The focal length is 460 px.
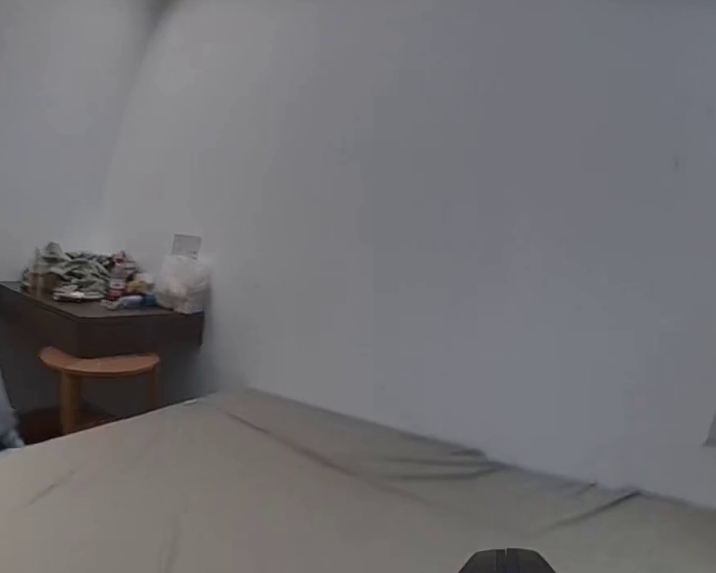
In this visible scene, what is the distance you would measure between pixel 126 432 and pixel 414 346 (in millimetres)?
932

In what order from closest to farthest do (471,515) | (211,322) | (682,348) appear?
(471,515)
(682,348)
(211,322)

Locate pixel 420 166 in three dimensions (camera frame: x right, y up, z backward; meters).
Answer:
(0.197, 0.407, -1.548)

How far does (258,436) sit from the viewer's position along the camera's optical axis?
1325mm

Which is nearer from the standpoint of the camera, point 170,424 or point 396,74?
point 170,424

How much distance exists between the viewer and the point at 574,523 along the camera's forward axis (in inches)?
37.34

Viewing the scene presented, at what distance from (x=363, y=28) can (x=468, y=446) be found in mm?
1615

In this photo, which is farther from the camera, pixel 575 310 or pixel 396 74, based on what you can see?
pixel 396 74

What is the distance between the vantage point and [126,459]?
1033mm

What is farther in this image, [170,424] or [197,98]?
[197,98]

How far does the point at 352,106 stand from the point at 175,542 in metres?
1.490

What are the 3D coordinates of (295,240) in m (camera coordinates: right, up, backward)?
(-0.235, 0.172, -1.750)

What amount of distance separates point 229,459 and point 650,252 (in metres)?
1.338

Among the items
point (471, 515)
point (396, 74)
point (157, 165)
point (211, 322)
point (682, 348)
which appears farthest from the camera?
point (157, 165)

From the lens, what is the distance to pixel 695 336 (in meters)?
1.120

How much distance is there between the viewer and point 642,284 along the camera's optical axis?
1205 millimetres

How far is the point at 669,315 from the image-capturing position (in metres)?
1.162

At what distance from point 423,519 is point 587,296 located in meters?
0.822

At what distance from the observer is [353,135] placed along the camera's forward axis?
167.6 centimetres

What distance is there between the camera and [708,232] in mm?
1122

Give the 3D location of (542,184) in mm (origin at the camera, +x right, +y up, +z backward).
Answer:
(560, 337, -1364)

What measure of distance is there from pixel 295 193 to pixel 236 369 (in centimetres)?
72.0

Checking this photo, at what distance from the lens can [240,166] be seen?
190.7 cm
